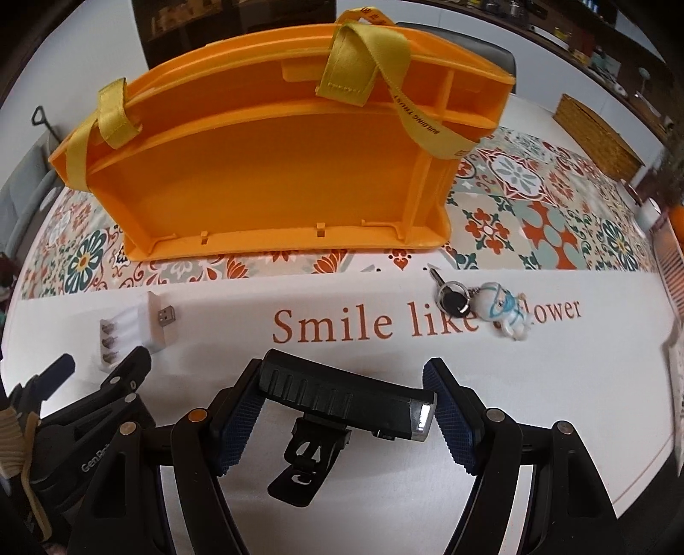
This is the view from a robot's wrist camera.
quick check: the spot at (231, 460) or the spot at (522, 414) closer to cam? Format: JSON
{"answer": "spot at (231, 460)"}
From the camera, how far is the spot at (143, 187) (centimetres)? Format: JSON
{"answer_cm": 13.0}
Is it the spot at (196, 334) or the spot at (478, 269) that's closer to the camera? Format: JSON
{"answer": "spot at (196, 334)"}
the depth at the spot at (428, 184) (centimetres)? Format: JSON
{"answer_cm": 14.9}
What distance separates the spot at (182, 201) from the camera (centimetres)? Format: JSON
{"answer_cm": 15.2}
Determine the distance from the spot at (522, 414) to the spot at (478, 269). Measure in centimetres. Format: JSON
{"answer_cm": 12.0}
